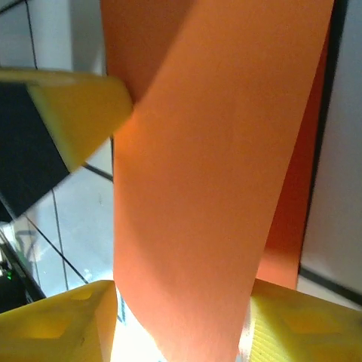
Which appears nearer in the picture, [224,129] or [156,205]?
[224,129]

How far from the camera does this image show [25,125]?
0.334 ft

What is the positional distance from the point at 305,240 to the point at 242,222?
0.064ft

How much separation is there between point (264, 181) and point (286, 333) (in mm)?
41

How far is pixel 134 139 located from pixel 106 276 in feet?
0.357

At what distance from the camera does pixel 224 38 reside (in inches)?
3.45

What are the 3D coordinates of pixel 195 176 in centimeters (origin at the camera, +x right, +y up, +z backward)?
(0.5, 0.1, -10.7)

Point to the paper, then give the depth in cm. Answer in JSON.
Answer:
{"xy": [205, 189], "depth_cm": 10.5}

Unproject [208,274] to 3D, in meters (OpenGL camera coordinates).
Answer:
(0.010, -0.035, -0.111)

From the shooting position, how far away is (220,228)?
10.3 centimetres

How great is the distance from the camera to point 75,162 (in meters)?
0.111

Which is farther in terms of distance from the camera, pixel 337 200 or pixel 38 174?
pixel 38 174

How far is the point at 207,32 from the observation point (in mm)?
91

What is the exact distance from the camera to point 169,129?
11.2 cm

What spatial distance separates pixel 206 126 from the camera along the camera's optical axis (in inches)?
3.87

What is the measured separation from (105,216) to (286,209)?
0.117 metres

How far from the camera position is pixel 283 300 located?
0.074m

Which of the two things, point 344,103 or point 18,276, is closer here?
point 344,103
